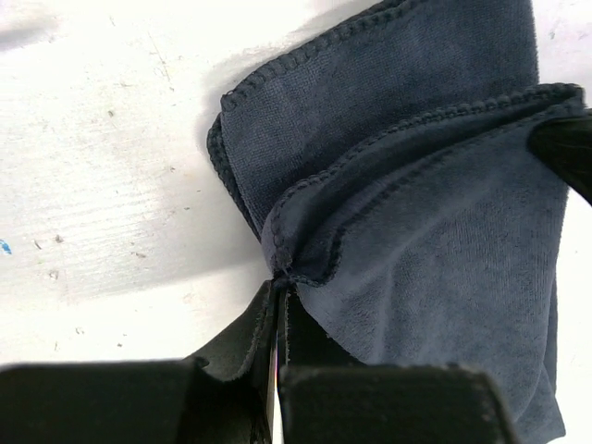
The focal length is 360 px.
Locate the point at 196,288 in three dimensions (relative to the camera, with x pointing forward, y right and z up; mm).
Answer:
(166, -49, -29)

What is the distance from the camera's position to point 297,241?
0.146 meters

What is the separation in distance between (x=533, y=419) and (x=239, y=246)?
0.830 ft

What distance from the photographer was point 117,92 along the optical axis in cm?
12.5

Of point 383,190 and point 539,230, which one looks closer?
point 383,190

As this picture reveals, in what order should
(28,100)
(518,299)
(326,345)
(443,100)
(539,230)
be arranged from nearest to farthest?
(326,345) → (28,100) → (443,100) → (539,230) → (518,299)

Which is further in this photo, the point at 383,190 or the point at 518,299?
the point at 518,299

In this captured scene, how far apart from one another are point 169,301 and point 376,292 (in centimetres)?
9.6

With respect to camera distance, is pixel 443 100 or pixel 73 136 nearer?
pixel 73 136

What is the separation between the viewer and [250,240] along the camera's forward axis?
163mm

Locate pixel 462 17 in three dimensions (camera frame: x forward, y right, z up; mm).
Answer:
(138, 62, 80)

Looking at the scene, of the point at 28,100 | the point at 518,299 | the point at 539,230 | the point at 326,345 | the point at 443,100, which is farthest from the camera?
the point at 518,299

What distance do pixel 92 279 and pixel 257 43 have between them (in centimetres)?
11.7

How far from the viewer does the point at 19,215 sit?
0.435 feet

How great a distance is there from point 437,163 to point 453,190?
16 millimetres

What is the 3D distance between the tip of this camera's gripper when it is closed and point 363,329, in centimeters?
5.3

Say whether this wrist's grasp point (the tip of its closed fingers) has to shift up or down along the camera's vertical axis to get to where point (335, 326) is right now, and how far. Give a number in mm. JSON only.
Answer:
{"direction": "down", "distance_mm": 23}

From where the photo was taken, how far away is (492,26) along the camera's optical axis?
0.140 meters

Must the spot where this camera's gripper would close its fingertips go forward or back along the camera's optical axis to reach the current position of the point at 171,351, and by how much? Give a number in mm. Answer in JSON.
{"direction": "forward", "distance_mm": 29}

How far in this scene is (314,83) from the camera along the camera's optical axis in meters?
0.135

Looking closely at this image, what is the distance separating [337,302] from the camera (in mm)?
161

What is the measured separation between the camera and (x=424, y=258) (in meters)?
0.171

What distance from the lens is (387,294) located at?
17.4cm

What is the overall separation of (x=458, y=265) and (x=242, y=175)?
11.4 cm

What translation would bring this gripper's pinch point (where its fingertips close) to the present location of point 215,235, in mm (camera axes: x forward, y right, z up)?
(9, -29, 20)

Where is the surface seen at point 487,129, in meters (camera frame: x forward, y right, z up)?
(0.144, 0.074, 0.038)
